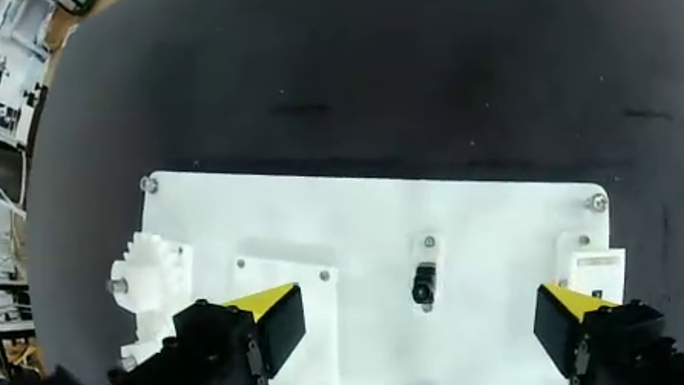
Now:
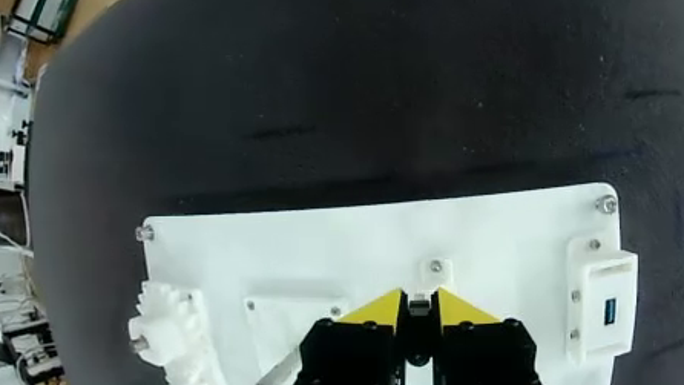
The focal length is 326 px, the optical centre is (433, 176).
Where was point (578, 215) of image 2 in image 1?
[570, 211]
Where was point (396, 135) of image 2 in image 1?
[407, 121]
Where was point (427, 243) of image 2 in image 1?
[422, 220]
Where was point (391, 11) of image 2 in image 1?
[417, 16]
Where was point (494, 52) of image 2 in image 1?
[504, 61]
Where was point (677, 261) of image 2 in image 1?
[665, 275]
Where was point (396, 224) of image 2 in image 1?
[396, 199]
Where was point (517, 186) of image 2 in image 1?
[514, 180]
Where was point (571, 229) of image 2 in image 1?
[562, 223]
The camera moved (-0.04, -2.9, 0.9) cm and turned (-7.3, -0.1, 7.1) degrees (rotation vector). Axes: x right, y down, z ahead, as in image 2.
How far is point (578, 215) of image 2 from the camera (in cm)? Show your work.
Same point in image 1: (570, 211)
Lens distortion: too large to triangulate
Estimated depth ≈ 14.5 cm
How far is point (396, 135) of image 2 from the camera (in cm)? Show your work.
Same point in image 1: (407, 121)
Lens distortion: small
With the camera's turn undone = (407, 121) rotated by (7.3, 0.1, -7.1) degrees = (397, 81)
Shift in y = 81 − 135 = -54 px
Pixels from centre = 81 − 176 = -95 px
Depth = (focal length × move down − pixels from centre × move ahead) ÷ shift = (326 × (-2.9) − (-95) × 0.9) ÷ (-54) = (-945.4 − (-85.5)) ÷ (-54) = -859.9 ÷ (-54) = 15.9 cm
